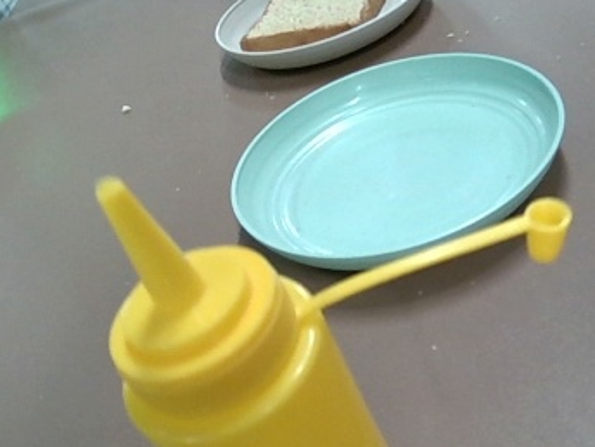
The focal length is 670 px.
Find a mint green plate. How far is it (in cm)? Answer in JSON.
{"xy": [410, 153], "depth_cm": 41.6}
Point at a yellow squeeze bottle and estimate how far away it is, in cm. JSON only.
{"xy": [241, 388], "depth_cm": 13.1}
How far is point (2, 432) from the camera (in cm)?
35.4
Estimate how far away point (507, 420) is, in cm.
27.4
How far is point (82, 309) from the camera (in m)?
0.41
